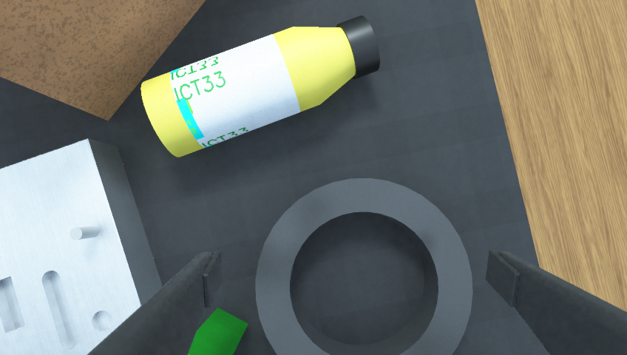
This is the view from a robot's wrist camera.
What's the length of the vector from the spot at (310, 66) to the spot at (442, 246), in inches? approximately 4.4in
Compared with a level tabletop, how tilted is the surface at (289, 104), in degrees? approximately 63 degrees
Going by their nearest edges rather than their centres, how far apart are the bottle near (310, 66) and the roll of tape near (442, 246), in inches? approximately 1.7in
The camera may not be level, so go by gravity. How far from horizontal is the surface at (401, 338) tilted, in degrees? approximately 90 degrees
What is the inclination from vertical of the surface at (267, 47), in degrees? approximately 65 degrees
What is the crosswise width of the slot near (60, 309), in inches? approximately 0.4in
